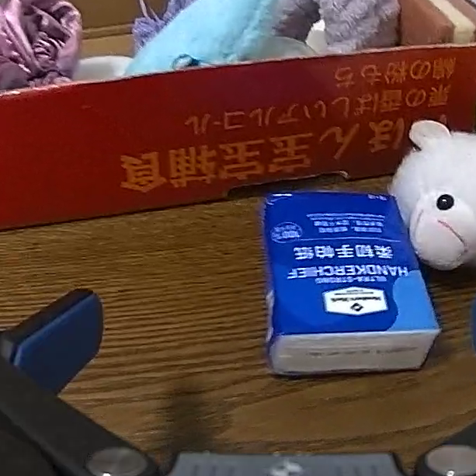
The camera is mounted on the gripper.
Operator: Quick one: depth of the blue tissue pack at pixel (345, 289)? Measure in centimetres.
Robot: 18.8 centimetres.
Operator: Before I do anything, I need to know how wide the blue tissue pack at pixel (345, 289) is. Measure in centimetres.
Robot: 5.4 centimetres.
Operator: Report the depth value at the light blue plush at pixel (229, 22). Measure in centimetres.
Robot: 23.9 centimetres.
